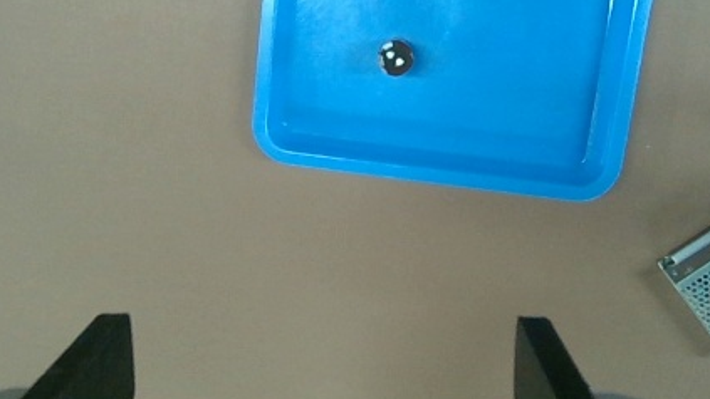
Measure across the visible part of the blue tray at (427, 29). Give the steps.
Actual span: about 33.3 cm
Opposite edges: (262, 11), (641, 54)
Span in the image = sqrt((641 - 262)^2 + (54 - 11)^2) = 381 px
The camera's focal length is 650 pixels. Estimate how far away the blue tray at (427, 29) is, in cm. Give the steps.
Depth = focal length * actual span / span in the image = 650 * 33.3 / 381 = 56.8 cm
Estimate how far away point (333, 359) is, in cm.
66.0
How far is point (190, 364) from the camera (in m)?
0.672
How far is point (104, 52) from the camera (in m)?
0.624
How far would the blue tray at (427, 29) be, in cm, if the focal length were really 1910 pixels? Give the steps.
Depth = focal length * actual span / span in the image = 1910 * 33.3 / 381 = 166.9 cm
